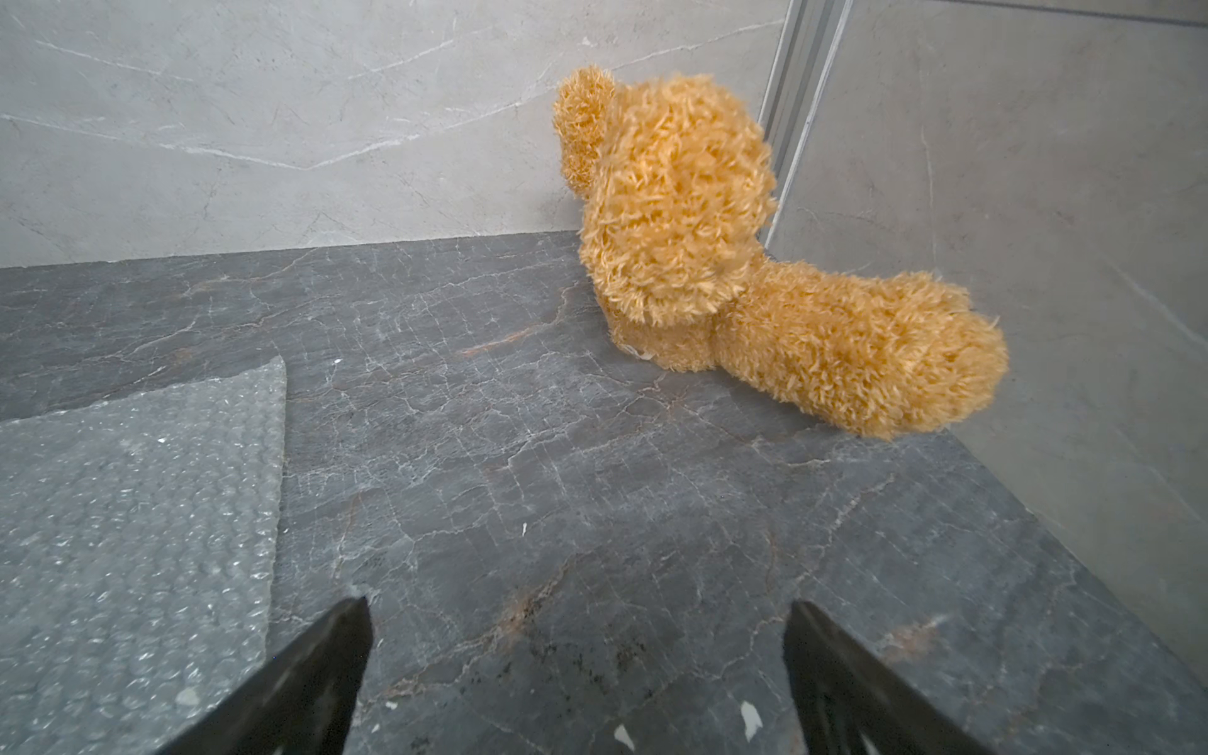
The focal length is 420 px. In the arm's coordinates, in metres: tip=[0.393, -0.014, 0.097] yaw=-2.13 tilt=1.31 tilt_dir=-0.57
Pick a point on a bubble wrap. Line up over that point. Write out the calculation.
Bubble wrap: at (140, 483)
Where the gripper would land: (577, 723)
Offset right in the image: about -0.223 m
Offset up in the image: about 0.089 m
Image right, in the arm's axes = (cos(yaw), sin(yaw)) = (cos(-2.13), sin(-2.13)) = (-0.531, -0.848)
Image up, in the arm's axes = (-sin(yaw), cos(yaw)) = (0.848, -0.531)
Move = offset right * image right + offset up * image up = -0.223 * (-0.531, -0.848) + 0.089 * (0.848, -0.531) = (0.194, 0.142) m
Target = tip + move = (0.393, -0.014) + (0.194, 0.142) = (0.587, 0.128) m
Length of the move = sqrt(0.194^2 + 0.142^2) = 0.240 m
Already lined up (within 0.02 m)? 0.240 >= 0.02, so no
